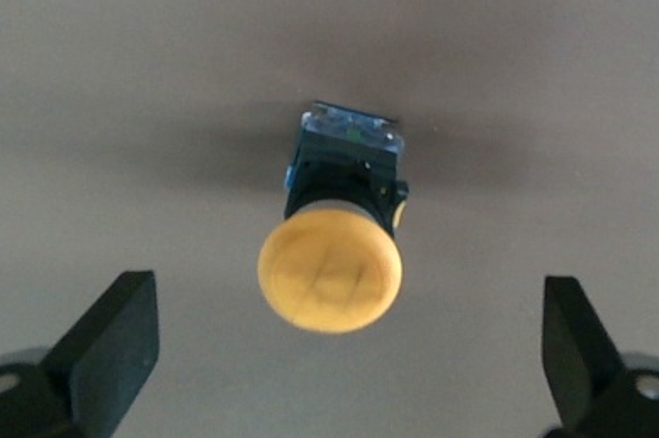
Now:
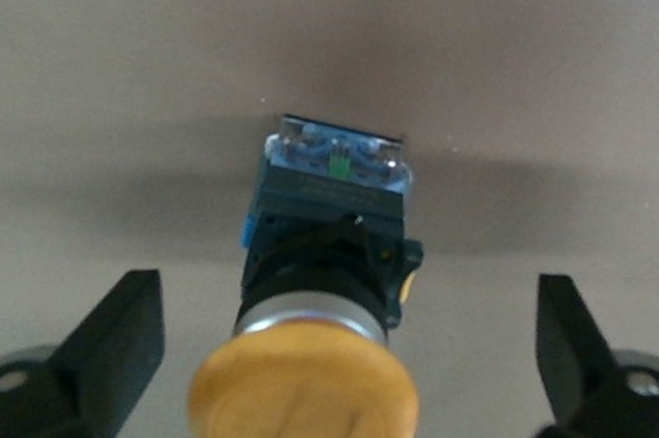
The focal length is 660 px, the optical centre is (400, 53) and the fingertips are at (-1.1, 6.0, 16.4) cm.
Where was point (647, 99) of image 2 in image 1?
[575, 94]
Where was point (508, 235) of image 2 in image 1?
[475, 192]
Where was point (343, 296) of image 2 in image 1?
[355, 203]
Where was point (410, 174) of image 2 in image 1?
[402, 142]
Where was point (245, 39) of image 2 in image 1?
[288, 46]
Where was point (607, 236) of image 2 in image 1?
[549, 197]
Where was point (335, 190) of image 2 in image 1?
[350, 148]
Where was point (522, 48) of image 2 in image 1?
[483, 54]
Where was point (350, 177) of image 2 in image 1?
[361, 141]
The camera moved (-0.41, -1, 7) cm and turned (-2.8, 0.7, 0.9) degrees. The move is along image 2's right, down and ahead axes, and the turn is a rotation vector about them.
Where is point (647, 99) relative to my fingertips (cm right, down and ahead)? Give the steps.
In image 1: (575, 94)
Lens distortion: small
With the camera's turn undone = (575, 94) rotated by (2.8, -0.7, -0.9) degrees = (566, 59)
Parallax in x = 566 - 647 = -81 px
Pixels from centre = 566 - 400 = 166 px
Depth = (focal length * move right - pixels from centre * move ahead) / parallax = (660 * (-0.41) - 166 * 7) / (-81) = (-270.6 - 1162) / (-81) = -1432.6 / (-81) = 17.7 cm
Right of the camera = (x - centre x) * depth / focal length = (647 - 400) * 17.7 / 660 = 6.6 cm
Down from the camera = (y - centre y) * depth / focal length = (99 - 53) * 17.7 / 660 = 1.2 cm
From the fingertips = (right, down, depth) - fingertips = (6.6, 1.2, 17.7) - (-1.1, 6.0, 16.4) = (7.7, -4.8, 1.3) cm
Would closing now pinch that exact spot? no
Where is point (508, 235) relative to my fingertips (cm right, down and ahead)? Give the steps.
In image 1: (475, 192)
Lens distortion: small
With the camera's turn undone = (475, 192) rotated by (2.8, -0.7, -0.9) degrees = (468, 157)
Parallax in y = 157 - 235 = -78 px
Pixels from centre = 157 - 53 = 104 px
Depth = (focal length * move down - pixels from centre * move ahead) / parallax = (660 * (-1) - 104 * 7) / (-78) = (-660 - 728) / (-78) = -1388 / (-78) = 17.8 cm
Right of the camera = (x - centre x) * depth / focal length = (508 - 400) * 17.8 / 660 = 2.9 cm
Down from the camera = (y - centre y) * depth / focal length = (235 - 53) * 17.8 / 660 = 4.9 cm
From the fingertips = (right, down, depth) - fingertips = (2.9, 4.9, 17.8) - (-1.1, 6.0, 16.4) = (4.0, -1.1, 1.4) cm
Would closing now pinch that exact spot? maybe
